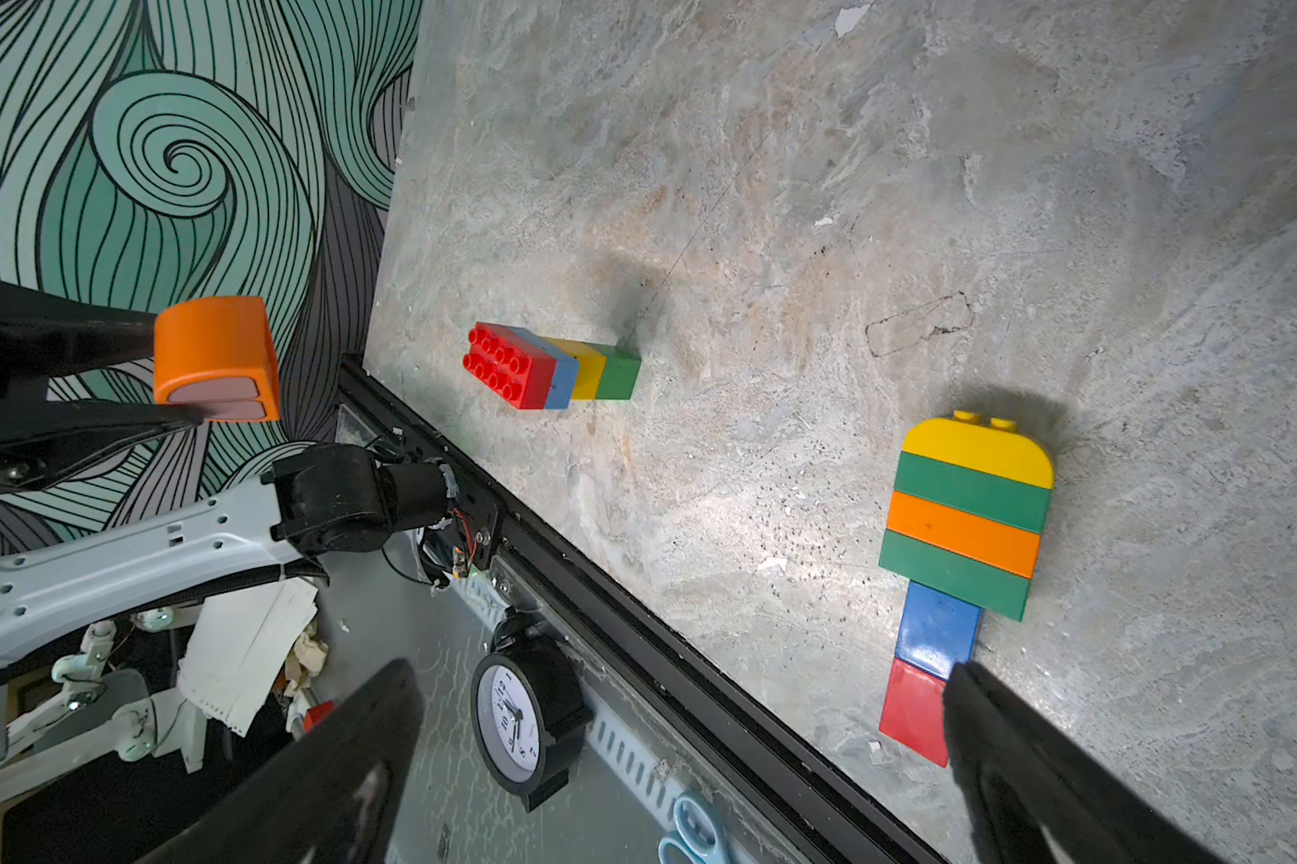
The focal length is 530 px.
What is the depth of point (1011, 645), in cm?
26.3
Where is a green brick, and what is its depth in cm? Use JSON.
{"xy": [979, 584], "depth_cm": 24.4}
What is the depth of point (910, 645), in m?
0.262
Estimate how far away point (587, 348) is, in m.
0.386
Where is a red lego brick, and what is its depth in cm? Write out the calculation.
Pixel: (912, 724)
Opposite edges: (912, 750), (928, 673)
Size in the image = sqrt((928 - 912)^2 + (750 - 673)^2) = 79 px
Actual size ≈ 3.8 cm
Depth = focal length * actual size / size in the image = 530 * 3.8 / 79 = 25.5 cm
